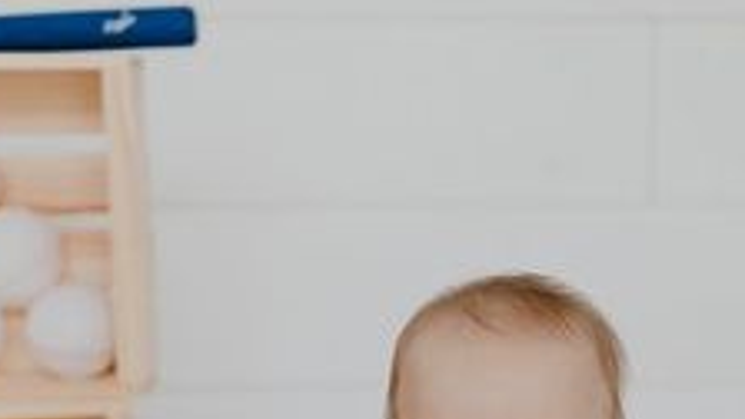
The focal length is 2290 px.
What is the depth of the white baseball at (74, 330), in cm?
150.7
